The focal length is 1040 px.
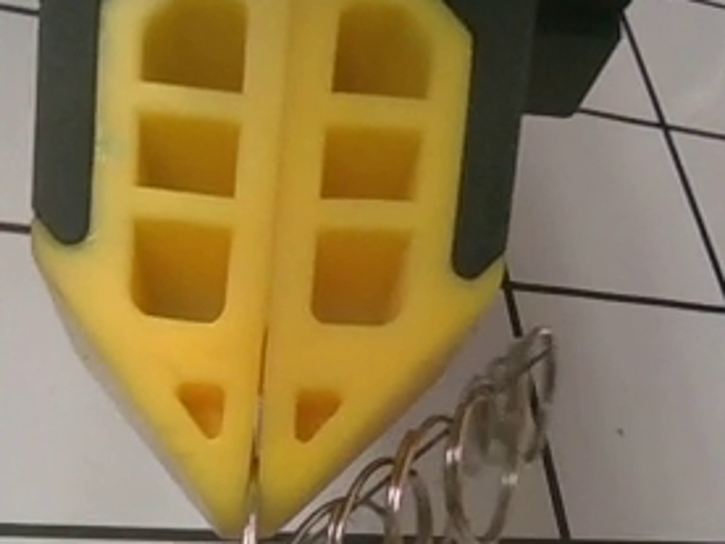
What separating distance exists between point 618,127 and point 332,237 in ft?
1.210

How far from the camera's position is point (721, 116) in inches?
19.24

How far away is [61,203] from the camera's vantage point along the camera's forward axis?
10.8 cm

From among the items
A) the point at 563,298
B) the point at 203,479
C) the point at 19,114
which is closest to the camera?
the point at 203,479

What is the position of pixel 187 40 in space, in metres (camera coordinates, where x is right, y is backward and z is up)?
(-0.019, -0.115, 0.025)

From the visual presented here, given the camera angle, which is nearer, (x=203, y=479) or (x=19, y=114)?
(x=203, y=479)

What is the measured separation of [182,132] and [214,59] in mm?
11

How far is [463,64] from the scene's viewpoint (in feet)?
0.371

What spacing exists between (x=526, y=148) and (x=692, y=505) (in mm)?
159

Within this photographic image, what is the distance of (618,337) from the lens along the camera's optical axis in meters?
0.380

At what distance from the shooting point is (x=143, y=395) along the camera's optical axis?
10.8 cm

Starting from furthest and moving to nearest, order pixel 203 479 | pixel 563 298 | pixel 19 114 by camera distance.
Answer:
pixel 563 298 → pixel 19 114 → pixel 203 479

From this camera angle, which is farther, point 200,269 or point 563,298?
point 563,298

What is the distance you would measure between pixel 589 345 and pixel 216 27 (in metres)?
0.282

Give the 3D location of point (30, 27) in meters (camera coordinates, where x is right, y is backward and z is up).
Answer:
(-0.118, -0.373, 0.086)

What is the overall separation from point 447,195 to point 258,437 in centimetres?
3.3

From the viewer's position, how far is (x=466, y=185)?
0.372 ft

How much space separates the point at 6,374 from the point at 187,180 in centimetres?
19.4

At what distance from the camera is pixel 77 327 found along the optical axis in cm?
11.0

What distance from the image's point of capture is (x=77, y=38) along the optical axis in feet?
0.355

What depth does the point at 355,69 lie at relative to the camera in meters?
0.119

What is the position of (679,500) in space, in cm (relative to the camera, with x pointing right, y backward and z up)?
(10.6, -34.4, -7.7)
